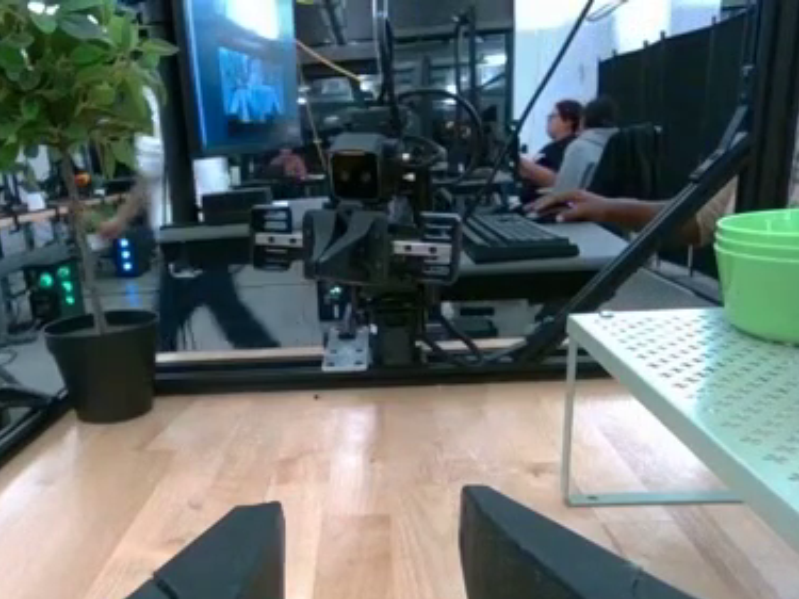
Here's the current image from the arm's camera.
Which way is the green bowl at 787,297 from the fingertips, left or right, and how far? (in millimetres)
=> 233mm right
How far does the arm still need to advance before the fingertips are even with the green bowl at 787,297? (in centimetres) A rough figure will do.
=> 24cm
